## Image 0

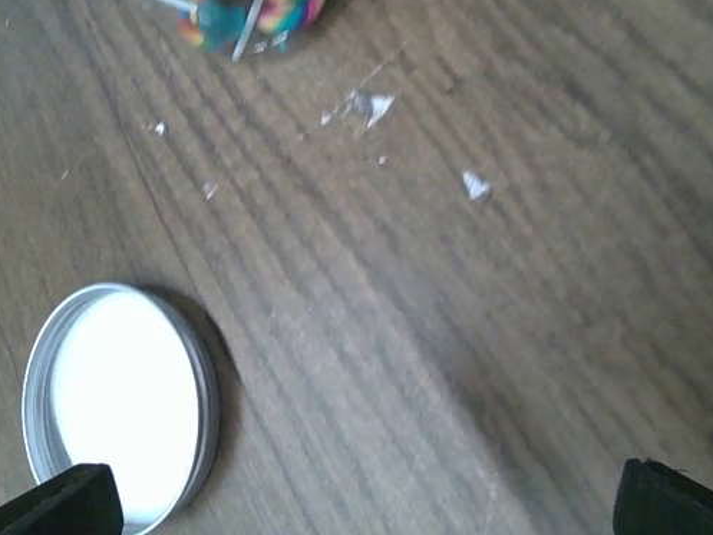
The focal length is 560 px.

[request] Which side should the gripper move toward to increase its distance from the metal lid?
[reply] Right
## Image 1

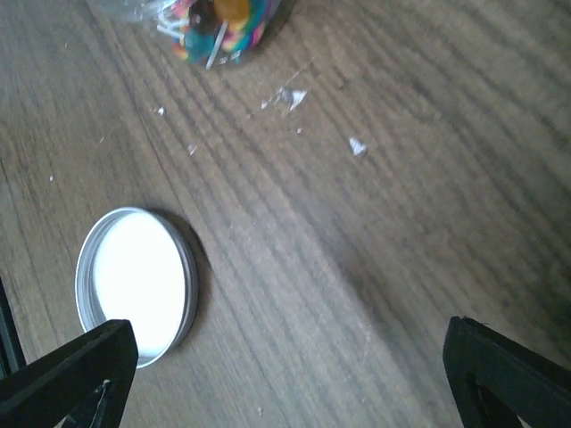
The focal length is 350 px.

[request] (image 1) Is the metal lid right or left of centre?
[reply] Left
